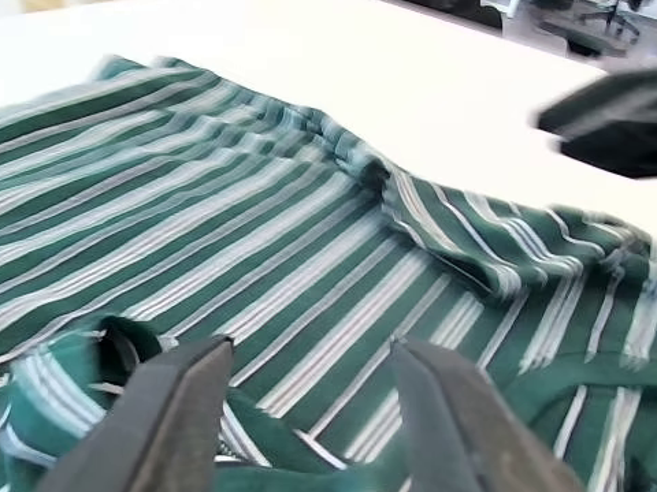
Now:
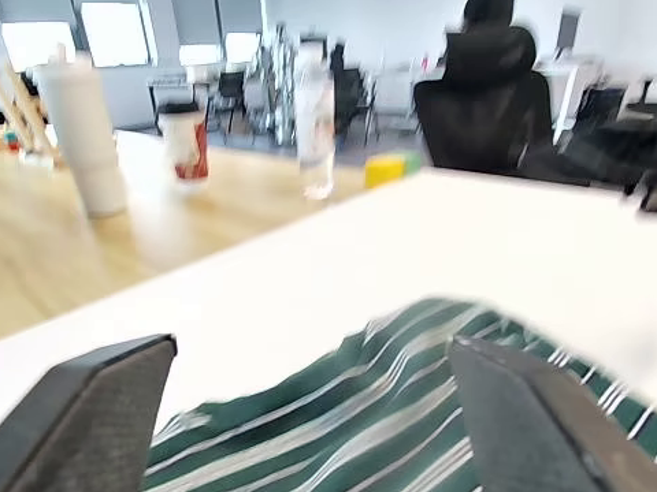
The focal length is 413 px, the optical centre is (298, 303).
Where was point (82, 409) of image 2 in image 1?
on the gripper
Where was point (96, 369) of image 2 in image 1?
on the gripper
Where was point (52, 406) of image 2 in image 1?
on the gripper
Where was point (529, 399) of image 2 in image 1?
on the gripper
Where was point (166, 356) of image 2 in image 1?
on the gripper
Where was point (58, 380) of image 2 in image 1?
on the gripper
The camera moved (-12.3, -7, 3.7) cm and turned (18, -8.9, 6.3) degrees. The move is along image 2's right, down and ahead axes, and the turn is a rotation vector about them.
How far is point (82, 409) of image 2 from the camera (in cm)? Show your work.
In image 1: it moves with the camera, so can't triangulate
Estimated depth ≈ 6.2 cm
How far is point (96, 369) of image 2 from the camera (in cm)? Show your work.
In image 1: it moves with the camera, so can't triangulate
Estimated depth ≈ 6.8 cm
